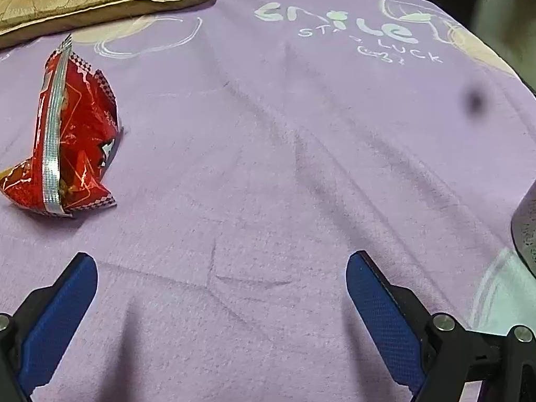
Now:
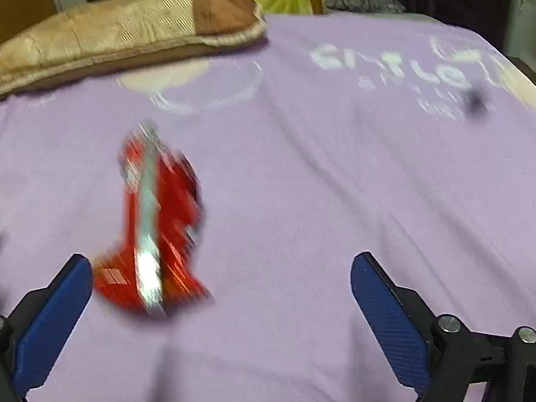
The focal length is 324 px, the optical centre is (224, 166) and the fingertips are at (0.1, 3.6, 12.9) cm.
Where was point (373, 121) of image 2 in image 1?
[306, 62]
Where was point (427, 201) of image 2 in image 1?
[355, 127]
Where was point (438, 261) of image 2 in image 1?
[366, 182]
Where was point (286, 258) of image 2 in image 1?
[197, 170]
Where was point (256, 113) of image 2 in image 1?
[189, 56]
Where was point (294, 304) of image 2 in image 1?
[199, 213]
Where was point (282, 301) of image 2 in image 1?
[187, 209]
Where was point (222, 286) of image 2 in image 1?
[132, 197]
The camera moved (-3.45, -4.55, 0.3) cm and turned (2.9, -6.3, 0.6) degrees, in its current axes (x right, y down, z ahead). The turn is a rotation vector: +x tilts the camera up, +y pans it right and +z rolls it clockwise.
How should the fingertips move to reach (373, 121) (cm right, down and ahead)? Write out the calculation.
In image 1: (306, 62)
Lens distortion: too large to triangulate
Depth: about 29.5 cm
Right of the camera: about 14.8 cm
Down from the camera: about -4.5 cm
From the fingertips = (right, down, depth) - fingertips = (14.8, -4.5, 29.5) - (0.1, 3.6, 12.9) = (14.7, -8.1, 16.6) cm
Between the fingers? no
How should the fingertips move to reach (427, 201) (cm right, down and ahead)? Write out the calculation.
In image 1: (355, 127)
Lens distortion: too large to triangulate
Depth: about 20.9 cm
Right of the camera: about 15.4 cm
Down from the camera: about 2.6 cm
From the fingertips = (right, down, depth) - fingertips = (15.4, 2.6, 20.9) - (0.1, 3.6, 12.9) = (15.3, -1.0, 8.0) cm
Between the fingers? no
